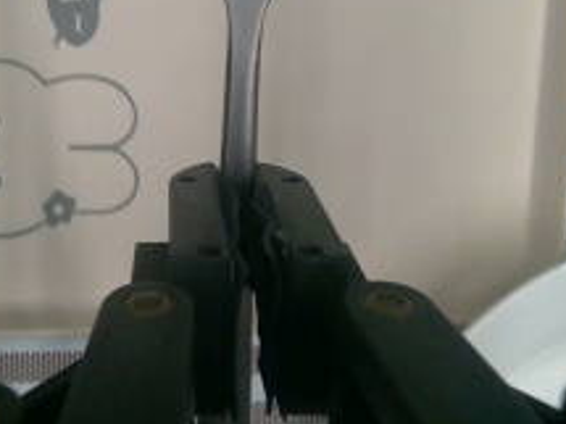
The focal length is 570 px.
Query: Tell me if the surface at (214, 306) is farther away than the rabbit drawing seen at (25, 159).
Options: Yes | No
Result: No
